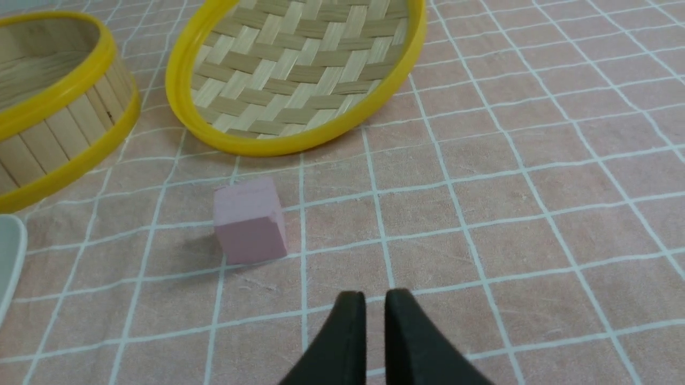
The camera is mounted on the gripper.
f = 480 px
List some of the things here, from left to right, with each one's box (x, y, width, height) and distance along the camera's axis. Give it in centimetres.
white bowl: [0, 214, 27, 112]; 29.6 cm
yellow woven basket: [0, 12, 140, 201]; 34.9 cm
yellow woven basket: [166, 0, 260, 156]; 42.2 cm
pink cube: [214, 178, 73, 87]; 26.3 cm

